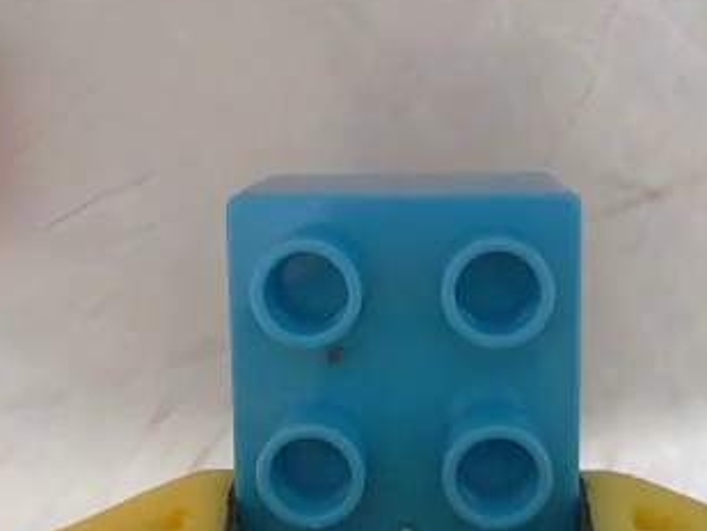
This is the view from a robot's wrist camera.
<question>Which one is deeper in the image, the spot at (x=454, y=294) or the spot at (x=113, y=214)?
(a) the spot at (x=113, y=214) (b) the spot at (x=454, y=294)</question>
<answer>(a) the spot at (x=113, y=214)</answer>
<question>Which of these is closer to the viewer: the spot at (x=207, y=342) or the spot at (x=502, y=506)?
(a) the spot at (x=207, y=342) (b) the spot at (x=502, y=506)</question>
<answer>(b) the spot at (x=502, y=506)</answer>
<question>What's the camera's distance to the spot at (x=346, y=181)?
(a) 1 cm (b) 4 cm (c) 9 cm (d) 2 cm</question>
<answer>(c) 9 cm</answer>
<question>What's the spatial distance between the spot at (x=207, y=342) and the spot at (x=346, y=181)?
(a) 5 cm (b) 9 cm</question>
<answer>(a) 5 cm</answer>
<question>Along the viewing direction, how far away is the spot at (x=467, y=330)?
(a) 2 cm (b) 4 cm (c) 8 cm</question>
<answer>(c) 8 cm</answer>
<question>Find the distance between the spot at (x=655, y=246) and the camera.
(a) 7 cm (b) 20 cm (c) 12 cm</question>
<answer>(c) 12 cm</answer>
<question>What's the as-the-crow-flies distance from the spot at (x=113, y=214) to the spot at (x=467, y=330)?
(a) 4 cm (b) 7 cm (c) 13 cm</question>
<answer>(b) 7 cm</answer>
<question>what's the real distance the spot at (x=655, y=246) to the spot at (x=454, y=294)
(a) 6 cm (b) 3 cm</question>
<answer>(a) 6 cm</answer>
